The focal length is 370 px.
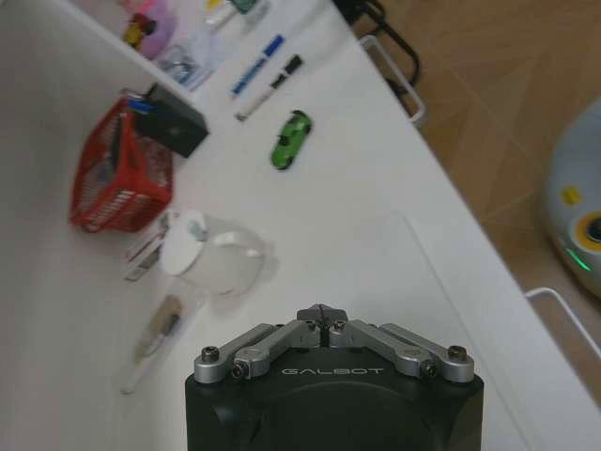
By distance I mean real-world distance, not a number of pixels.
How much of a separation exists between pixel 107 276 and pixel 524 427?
664mm

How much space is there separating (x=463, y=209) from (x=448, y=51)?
53.39 inches

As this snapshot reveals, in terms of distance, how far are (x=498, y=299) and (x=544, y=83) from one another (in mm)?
1176

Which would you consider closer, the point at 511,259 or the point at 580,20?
the point at 511,259

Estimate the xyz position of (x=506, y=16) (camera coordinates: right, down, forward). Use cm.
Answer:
(75.3, -78.5, 134.2)

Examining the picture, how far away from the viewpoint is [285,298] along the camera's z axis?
0.428 metres

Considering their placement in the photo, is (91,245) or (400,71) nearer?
(91,245)

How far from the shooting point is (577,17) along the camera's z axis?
1.184 meters

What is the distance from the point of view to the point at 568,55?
1.148 metres

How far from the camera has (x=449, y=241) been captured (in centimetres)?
33.5

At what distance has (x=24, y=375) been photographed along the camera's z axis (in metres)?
0.497

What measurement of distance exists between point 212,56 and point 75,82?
274mm

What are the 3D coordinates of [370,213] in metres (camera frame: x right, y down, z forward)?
(0.075, -0.018, 0.400)

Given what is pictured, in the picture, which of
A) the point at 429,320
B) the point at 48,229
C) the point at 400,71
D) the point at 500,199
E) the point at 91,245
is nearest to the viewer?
the point at 429,320

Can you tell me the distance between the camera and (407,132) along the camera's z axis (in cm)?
40.9

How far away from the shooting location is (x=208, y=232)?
16.28 inches

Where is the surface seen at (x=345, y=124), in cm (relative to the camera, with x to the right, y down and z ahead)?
(5.6, -13.6, 47.3)

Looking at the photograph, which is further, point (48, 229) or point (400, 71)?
point (400, 71)

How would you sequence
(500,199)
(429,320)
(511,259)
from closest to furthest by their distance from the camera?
(429,320) < (511,259) < (500,199)

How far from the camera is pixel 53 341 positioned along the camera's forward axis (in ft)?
1.792

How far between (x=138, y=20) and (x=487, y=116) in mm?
1117

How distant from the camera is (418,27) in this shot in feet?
5.174

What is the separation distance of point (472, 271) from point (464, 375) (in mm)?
203
